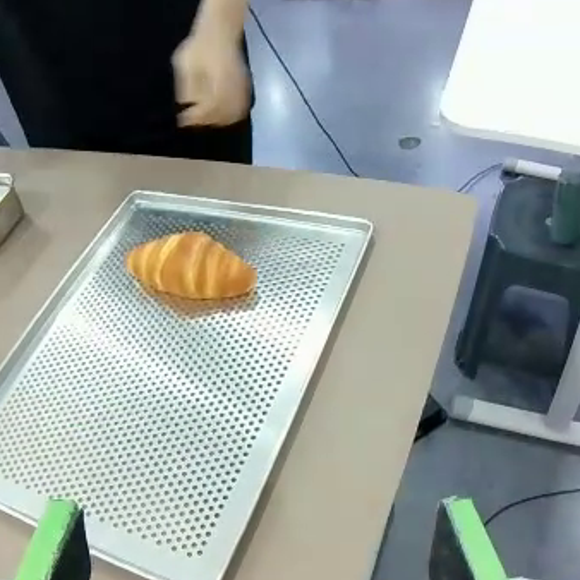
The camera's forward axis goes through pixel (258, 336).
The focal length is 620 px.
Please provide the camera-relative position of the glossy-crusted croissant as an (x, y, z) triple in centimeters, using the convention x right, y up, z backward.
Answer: (-6.4, 6.5, -59.2)
